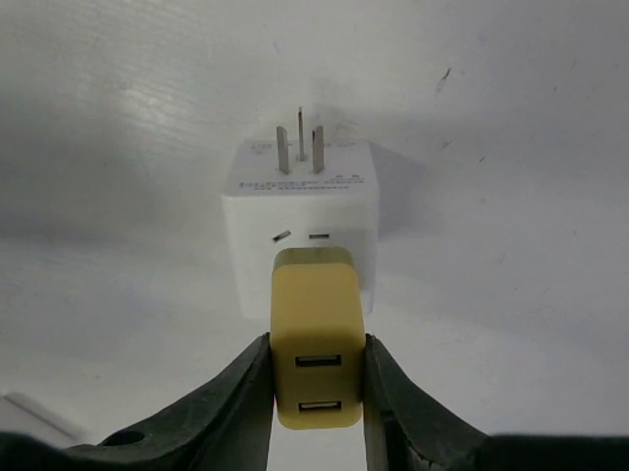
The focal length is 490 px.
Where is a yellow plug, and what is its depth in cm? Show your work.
Location: (316, 306)
Opposite edges: (271, 338), (365, 338)
Apparent span = 365 − 271 = 94 px
Physical span ≈ 2.6 cm
Depth = focal length × physical span ÷ apparent span = 490 × 2.6 ÷ 94 = 13.6 cm
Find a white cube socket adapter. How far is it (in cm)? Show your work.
Location: (294, 195)
Opposite edges: (227, 216), (378, 211)
Apparent span = √((378 − 227)² + (216 − 211)²) = 151 px
Physical span ≈ 5.5 cm
Depth = focal length × physical span ÷ apparent span = 490 × 5.5 ÷ 151 = 17.8 cm
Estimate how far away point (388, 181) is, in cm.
23.4
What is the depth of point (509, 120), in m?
0.218
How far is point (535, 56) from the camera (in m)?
0.202
